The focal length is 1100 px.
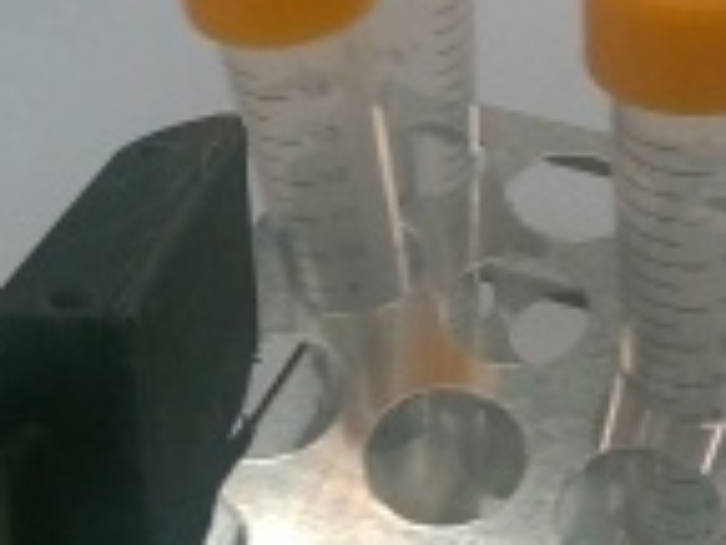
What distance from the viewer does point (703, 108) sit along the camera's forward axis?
0.311 feet

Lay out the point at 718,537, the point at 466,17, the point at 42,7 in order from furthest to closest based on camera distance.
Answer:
the point at 42,7 → the point at 466,17 → the point at 718,537

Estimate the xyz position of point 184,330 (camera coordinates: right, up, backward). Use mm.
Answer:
(-13, -4, -83)

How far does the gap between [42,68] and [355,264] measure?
0.680 feet

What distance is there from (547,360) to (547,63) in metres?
0.179

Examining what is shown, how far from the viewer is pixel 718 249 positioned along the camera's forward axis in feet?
0.363

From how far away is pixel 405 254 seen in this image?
14.6 cm

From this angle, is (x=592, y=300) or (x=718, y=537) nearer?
(x=718, y=537)

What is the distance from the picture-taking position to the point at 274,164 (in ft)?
0.414

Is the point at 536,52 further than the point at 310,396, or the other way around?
the point at 536,52

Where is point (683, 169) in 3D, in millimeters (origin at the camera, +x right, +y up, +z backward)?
(31, 10, -102)

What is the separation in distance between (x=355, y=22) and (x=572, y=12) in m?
0.214

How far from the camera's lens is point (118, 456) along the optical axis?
0.249 feet

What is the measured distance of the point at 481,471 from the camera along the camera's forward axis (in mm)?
123

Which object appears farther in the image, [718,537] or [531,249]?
[531,249]

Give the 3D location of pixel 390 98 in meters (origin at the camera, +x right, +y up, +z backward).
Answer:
(0.004, 0.023, -0.143)

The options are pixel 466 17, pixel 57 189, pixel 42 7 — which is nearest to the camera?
pixel 466 17

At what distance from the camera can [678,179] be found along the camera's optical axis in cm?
10.3

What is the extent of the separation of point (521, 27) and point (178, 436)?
248 millimetres

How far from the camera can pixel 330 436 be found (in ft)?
0.424

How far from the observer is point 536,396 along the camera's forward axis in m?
0.129
